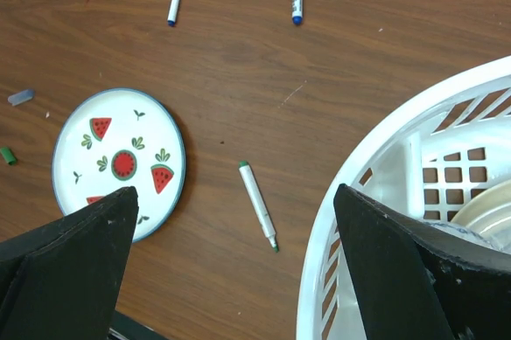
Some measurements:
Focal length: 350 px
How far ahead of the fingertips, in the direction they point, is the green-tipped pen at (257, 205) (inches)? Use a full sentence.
Counting only the direction the gripper points, the green-tipped pen at (257, 205) is ahead of the jaw tips by 5.0 in.
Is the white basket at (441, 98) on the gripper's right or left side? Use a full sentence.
The lateral correction needed for the white basket at (441, 98) is to the right.
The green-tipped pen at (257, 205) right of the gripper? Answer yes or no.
yes
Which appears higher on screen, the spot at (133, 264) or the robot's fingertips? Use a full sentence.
In the photo, the robot's fingertips appear higher than the spot at (133, 264).
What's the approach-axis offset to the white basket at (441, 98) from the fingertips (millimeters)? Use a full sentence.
The fingertips would draw level with the white basket at (441, 98) after a forward move of 82 mm.
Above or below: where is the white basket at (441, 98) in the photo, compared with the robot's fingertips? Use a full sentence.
In the photo, the white basket at (441, 98) is above the robot's fingertips.
